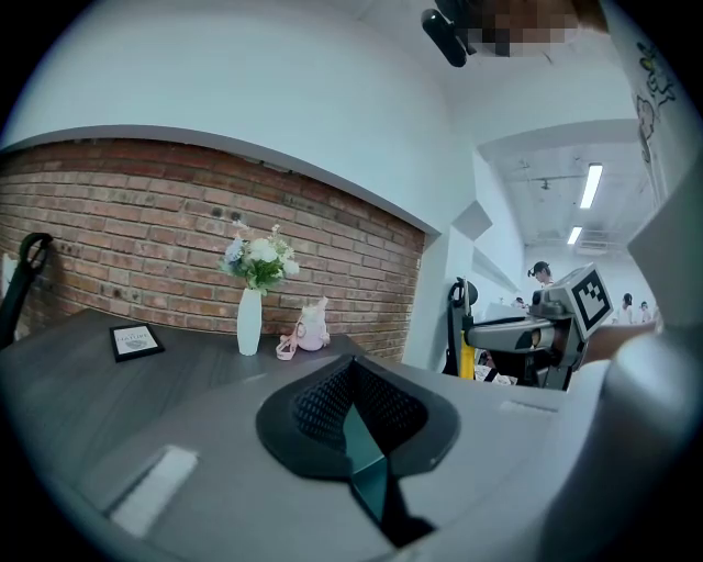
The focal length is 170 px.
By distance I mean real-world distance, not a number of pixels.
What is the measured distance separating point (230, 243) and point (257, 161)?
331 mm

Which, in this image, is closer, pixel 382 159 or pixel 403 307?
pixel 382 159

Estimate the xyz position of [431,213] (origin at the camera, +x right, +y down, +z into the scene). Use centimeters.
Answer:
(44.7, -37.7, 87.9)

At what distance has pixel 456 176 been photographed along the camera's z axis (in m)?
0.876

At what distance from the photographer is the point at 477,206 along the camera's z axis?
817 mm

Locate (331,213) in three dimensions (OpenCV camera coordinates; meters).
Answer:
(-0.103, -0.288, 0.705)

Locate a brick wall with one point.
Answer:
(133, 254)

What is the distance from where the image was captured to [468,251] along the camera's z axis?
106.6 centimetres

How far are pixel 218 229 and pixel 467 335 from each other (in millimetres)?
734

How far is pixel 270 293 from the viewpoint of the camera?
60.7 centimetres

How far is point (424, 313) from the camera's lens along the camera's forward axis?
3.298 feet

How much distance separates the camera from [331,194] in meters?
0.693

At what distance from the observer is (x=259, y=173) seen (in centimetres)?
52.5

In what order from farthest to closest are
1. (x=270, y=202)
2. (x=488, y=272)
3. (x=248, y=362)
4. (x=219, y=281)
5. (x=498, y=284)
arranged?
(x=498, y=284), (x=488, y=272), (x=270, y=202), (x=219, y=281), (x=248, y=362)

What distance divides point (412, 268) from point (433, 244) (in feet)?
0.702

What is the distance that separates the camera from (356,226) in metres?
0.784

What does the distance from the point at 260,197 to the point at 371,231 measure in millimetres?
536

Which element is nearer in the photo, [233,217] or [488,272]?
[233,217]
